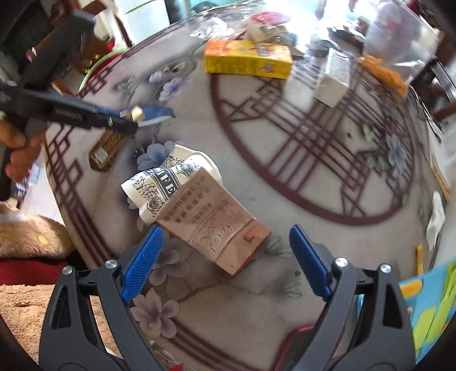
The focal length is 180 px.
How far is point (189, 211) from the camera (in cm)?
13.2
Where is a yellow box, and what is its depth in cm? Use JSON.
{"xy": [248, 59], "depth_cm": 20.9}
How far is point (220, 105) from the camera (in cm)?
22.2
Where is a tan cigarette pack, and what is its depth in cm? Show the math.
Pixel: (216, 225)
Edges: (193, 247), (236, 200)
Size in pixels = √((236 - 193)² + (247 - 200)²) = 64 px
True size ≈ 5.3 cm
Depth = focal length · true size / size in pixels = 180 · 5.3 / 64 = 14.9 cm
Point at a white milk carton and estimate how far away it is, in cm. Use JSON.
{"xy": [332, 83], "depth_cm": 18.2}
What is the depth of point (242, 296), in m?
0.154
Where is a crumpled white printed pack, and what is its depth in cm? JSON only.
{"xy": [160, 182], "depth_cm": 14.3}
